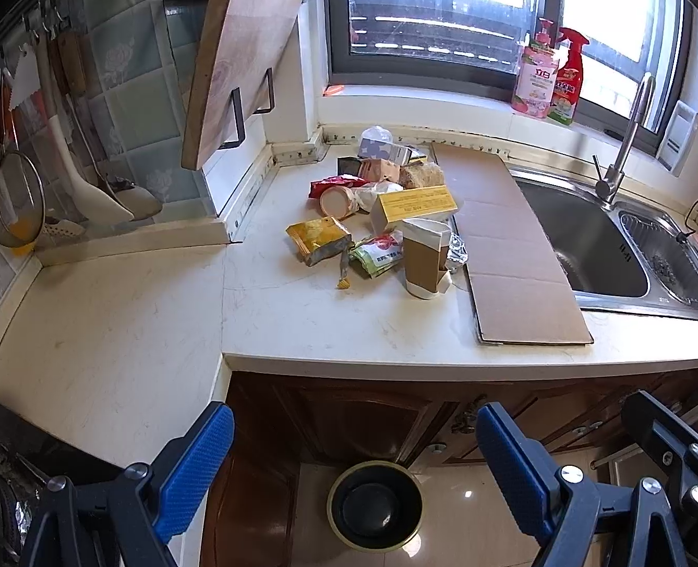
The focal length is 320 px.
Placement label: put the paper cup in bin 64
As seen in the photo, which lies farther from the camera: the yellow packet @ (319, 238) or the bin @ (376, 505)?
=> The more distant is the bin.
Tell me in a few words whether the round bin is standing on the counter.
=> No, it's on the floor.
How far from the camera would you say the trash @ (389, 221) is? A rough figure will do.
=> Around 404 millimetres.
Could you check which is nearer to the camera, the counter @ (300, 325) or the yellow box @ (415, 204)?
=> That's the counter.
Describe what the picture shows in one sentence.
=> A kitchen counter holds a pile of packets, small boxes and a paper cup beside a flat sheet of cardboard and a metal sink, with two blue-padded gripper arms in the foreground and a round bin on the floor.
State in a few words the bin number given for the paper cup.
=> Bin 64
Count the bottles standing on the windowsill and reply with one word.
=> Two
